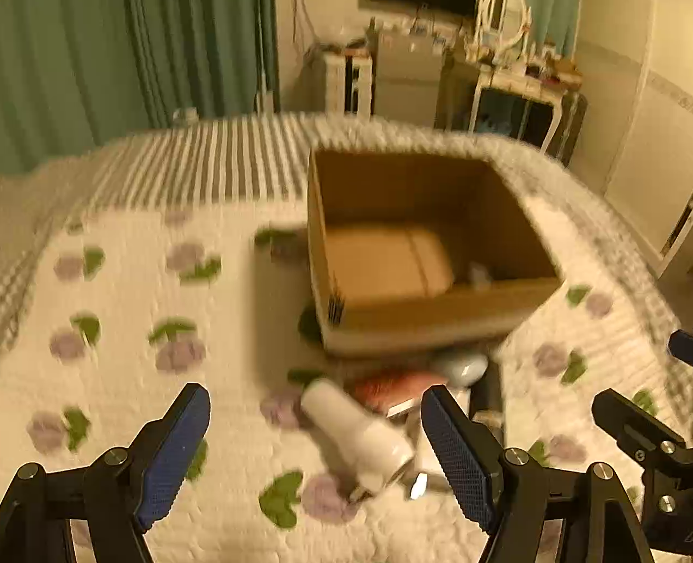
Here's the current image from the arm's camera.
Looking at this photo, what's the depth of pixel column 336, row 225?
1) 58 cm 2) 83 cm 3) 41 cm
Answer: 3
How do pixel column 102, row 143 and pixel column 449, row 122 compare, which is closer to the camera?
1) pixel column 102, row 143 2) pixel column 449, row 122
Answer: 1
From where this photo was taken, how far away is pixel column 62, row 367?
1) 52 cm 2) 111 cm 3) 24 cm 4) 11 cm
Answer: 3
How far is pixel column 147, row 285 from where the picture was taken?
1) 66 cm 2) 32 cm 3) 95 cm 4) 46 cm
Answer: 2
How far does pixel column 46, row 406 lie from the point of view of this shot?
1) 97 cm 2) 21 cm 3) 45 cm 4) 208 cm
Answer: 2
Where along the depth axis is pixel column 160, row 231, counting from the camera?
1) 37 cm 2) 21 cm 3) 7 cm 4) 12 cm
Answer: 1
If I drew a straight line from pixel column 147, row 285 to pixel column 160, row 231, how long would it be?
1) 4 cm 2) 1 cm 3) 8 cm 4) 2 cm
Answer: 3
